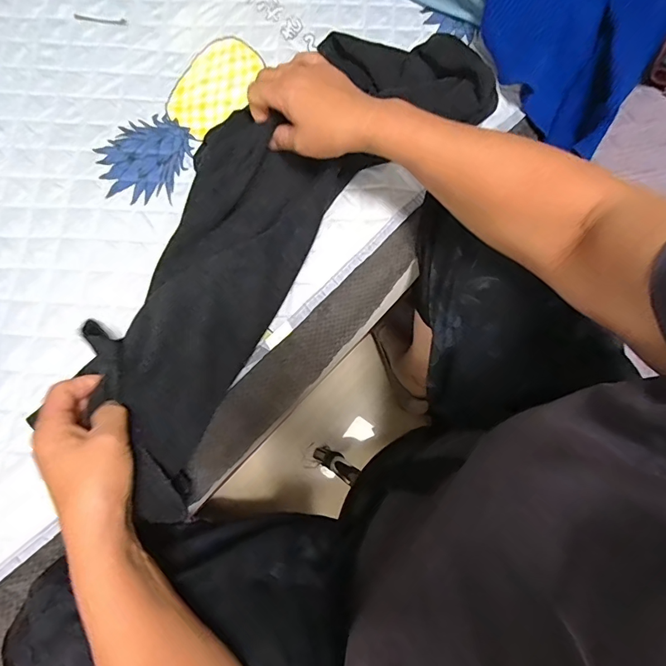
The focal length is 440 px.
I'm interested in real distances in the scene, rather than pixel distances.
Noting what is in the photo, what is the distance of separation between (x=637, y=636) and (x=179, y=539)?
14.61 inches

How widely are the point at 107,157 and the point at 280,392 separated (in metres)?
0.344

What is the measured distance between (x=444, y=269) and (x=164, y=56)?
0.440 m

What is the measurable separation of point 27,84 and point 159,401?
443 mm

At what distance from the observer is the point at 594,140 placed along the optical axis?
0.511 m

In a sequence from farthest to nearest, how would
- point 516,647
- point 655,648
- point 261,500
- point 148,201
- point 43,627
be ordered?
point 261,500
point 148,201
point 43,627
point 516,647
point 655,648

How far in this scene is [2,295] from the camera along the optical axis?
18.61 inches

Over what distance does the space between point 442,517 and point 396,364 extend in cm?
47.2

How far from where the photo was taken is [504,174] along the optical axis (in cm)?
34.4

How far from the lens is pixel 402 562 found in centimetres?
31.2

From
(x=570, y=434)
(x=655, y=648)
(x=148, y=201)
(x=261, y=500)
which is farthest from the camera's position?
(x=261, y=500)

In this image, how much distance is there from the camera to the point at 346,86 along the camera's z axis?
0.415 m

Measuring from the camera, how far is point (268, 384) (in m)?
0.470

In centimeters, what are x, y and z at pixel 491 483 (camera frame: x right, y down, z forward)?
(10.8, 10.2, 29.8)

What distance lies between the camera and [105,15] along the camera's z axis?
55.0 centimetres

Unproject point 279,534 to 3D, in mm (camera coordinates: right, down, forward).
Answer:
(-55, 206, 447)

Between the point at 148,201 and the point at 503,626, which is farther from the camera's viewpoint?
the point at 148,201

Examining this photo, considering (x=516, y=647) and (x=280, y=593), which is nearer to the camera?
(x=516, y=647)

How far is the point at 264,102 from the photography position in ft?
1.388

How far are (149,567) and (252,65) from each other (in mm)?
552

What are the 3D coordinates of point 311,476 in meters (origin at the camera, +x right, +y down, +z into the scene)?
(-0.040, 0.270, 0.821)

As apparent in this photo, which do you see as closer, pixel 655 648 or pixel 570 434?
pixel 655 648

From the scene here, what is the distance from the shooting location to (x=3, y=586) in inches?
16.17
